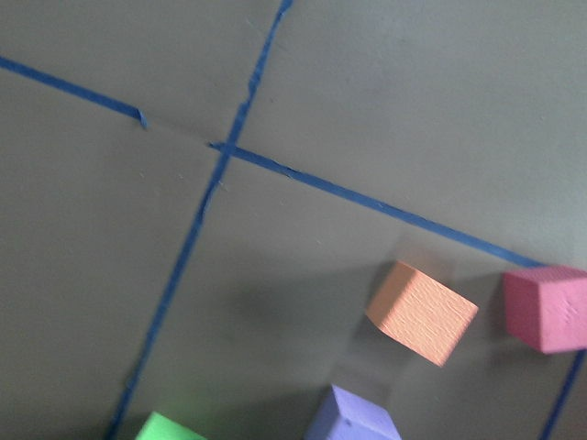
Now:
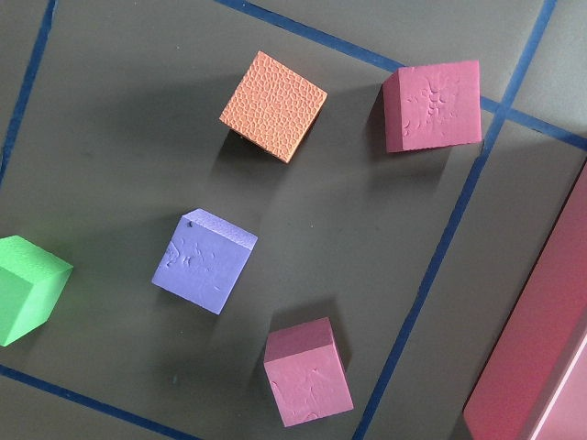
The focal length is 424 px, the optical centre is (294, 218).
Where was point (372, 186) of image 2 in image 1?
[492, 362]
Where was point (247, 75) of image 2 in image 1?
[406, 291]
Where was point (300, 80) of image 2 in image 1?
[452, 294]
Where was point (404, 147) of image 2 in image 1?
[544, 350]
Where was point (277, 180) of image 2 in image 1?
[406, 358]
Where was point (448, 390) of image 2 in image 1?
out of view
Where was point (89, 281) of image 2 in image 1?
out of view
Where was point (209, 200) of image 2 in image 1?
[341, 377]
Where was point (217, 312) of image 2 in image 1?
out of view
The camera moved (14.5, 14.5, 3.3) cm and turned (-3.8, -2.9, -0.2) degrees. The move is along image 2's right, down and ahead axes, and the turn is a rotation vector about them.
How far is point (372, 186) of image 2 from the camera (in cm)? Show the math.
In image 1: (492, 362)
Lens distortion: small
Corrected for the turn = (492, 362) rotated by (3.8, 2.9, 0.2) degrees = (514, 335)
Disparity in y = 335 - 186 = 149 px
Pixels from centre = 335 - 218 = 117 px
Depth = (focal length · move down - pixels from centre · move ahead) / disparity = (424 · 14.5 - 117 · 3.3) / 149 = (6148 - 386.1) / 149 = 5761.9 / 149 = 38.7 cm
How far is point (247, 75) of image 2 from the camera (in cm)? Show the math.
In image 1: (406, 291)
Lens distortion: small
Corrected for the turn = (406, 291) rotated by (3.8, 2.9, 0.2) degrees = (428, 264)
Disparity in y = 264 - 75 = 189 px
Pixels from centre = 264 - 218 = 46 px
Depth = (focal length · move down - pixels from centre · move ahead) / disparity = (424 · 14.5 - 46 · 3.3) / 189 = (6148 - 151.8) / 189 = 5996.2 / 189 = 31.7 cm
